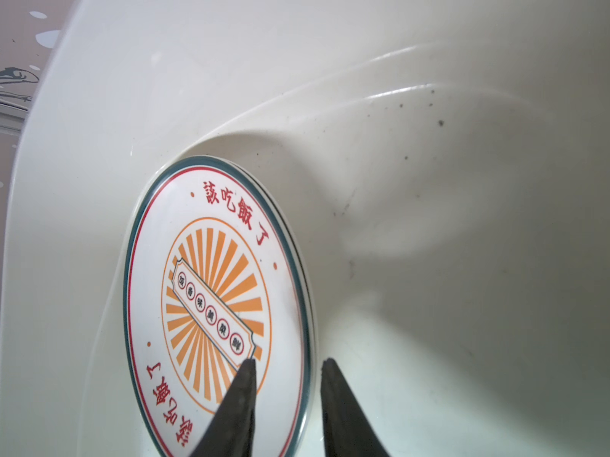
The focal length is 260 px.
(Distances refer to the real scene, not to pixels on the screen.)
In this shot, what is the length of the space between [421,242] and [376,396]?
6.4 centimetres

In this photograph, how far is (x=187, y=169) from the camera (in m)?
0.156

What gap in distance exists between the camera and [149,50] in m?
0.100

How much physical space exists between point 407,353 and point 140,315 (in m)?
0.193

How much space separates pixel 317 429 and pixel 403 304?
0.074 metres

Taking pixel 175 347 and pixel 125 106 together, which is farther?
pixel 175 347

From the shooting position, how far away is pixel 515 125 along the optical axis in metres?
0.086

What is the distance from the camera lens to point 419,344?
10.3 cm

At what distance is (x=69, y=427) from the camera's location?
0.183 meters

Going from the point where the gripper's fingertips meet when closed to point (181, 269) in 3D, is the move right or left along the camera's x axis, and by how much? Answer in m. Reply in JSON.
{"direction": "left", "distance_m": 0.079}

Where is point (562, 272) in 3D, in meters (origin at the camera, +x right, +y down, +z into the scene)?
(0.076, 0.012, 0.082)

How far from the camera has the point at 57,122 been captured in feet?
0.444

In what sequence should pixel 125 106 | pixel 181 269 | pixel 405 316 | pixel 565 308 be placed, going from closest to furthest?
pixel 565 308 < pixel 405 316 < pixel 125 106 < pixel 181 269

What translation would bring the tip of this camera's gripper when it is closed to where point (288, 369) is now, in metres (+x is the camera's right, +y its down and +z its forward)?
(-0.001, 0.012, 0.024)

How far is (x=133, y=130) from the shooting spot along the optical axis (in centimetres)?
14.7

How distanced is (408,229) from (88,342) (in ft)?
0.811

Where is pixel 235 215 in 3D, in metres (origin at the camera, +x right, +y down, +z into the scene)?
(-0.038, -0.007, 0.138)

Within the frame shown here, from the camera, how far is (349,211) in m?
0.117

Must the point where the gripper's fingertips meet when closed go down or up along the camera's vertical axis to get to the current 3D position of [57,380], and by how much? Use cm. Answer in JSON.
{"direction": "down", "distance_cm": 5.7}

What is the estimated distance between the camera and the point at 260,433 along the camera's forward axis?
0.125m

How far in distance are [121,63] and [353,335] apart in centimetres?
15.2

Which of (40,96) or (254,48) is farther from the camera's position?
(40,96)

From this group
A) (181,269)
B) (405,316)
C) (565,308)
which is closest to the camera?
(565,308)

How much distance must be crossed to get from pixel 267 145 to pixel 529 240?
11.7cm

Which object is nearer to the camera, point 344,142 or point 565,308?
point 565,308

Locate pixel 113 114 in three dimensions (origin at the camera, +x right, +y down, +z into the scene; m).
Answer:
(-0.106, -0.059, 0.134)

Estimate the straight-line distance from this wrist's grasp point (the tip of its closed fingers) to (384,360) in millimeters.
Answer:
43
